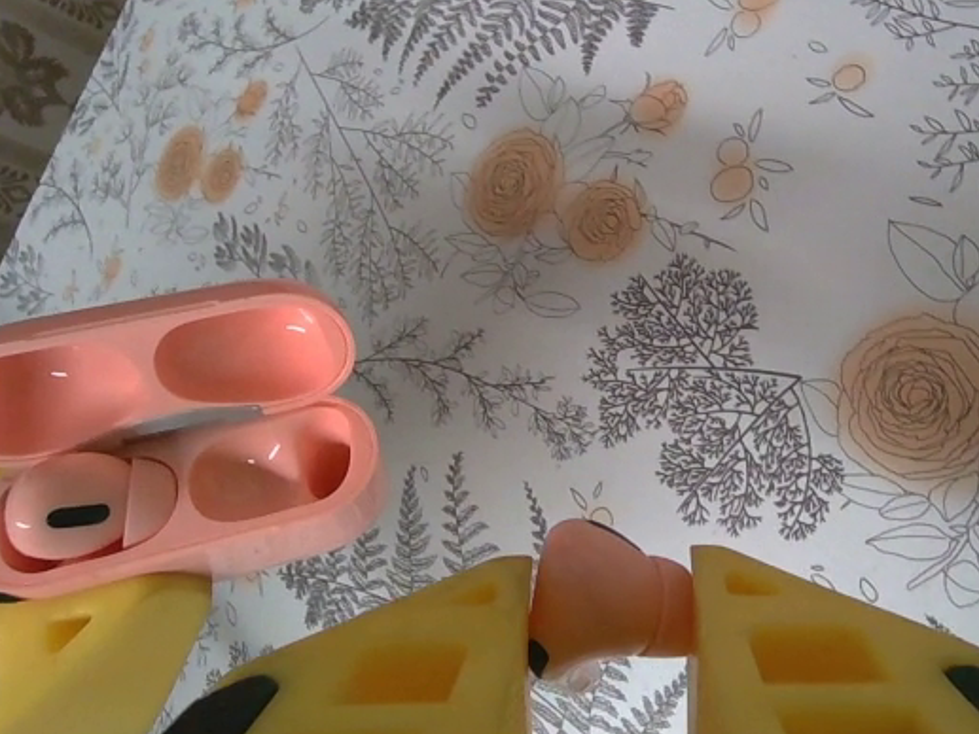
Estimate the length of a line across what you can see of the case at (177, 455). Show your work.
Actual size ≈ 4.3 cm
Opposite edges: (161, 297), (189, 572)
Size in the image = √((189 - 161)² + (572 - 297)²) = 276 px
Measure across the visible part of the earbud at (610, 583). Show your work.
Actual size ≈ 1.4 cm
Opposite edges: (610, 530), (610, 657)
Size in the image = 657 - 530 = 127 px
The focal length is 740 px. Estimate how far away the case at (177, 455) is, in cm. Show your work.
Depth = focal length · actual size / size in the image = 740 · 4.3 / 276 = 11.5 cm
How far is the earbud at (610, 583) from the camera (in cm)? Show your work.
Depth = focal length · actual size / size in the image = 740 · 1.4 / 127 = 8.2 cm
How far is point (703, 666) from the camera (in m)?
0.065
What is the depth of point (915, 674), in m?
0.062
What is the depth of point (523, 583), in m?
0.082
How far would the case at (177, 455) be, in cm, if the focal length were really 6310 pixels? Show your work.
Depth = focal length · actual size / size in the image = 6310 · 4.3 / 276 = 98.3 cm
